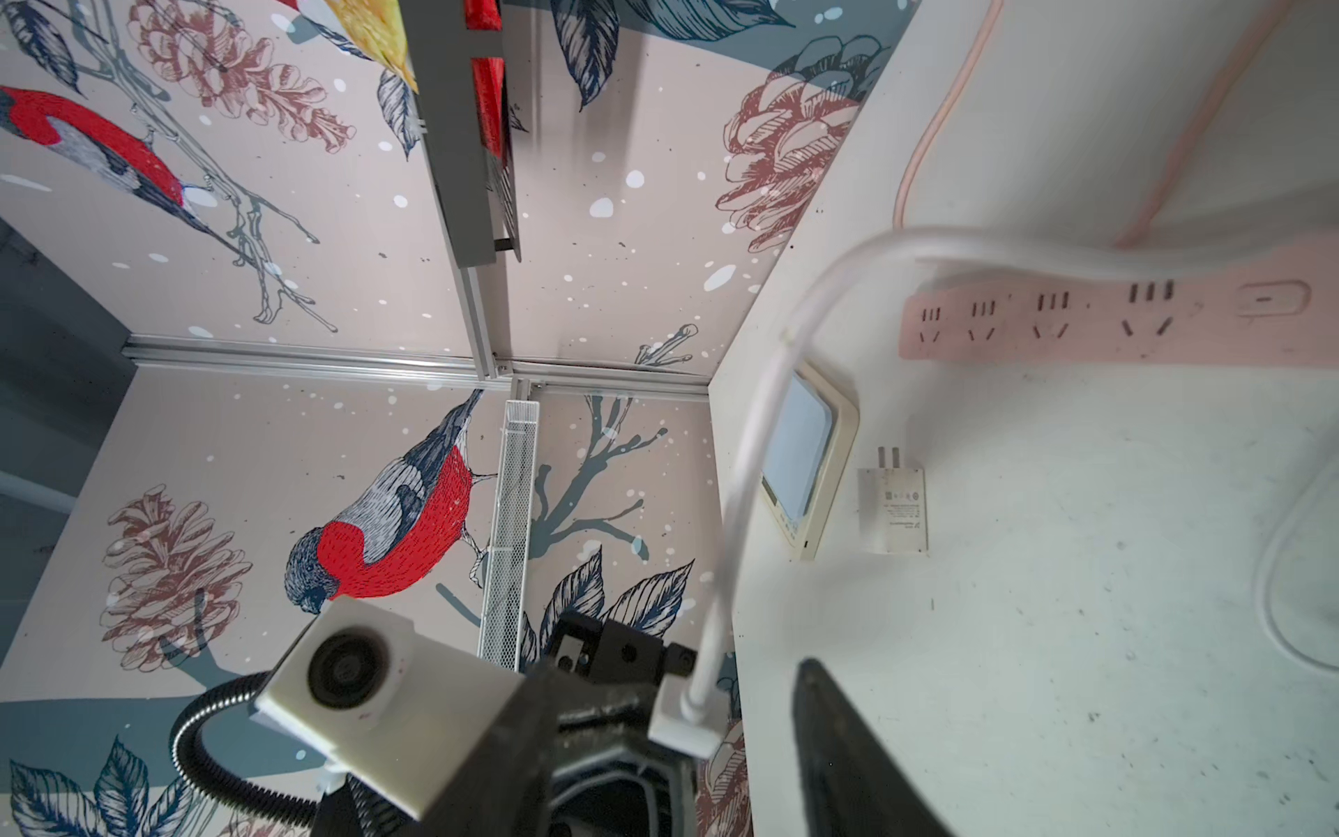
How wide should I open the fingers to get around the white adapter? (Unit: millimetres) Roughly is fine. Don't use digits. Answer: Forty-nine millimetres.
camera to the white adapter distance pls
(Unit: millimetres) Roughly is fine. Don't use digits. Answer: Three hundred forty-nine millimetres.
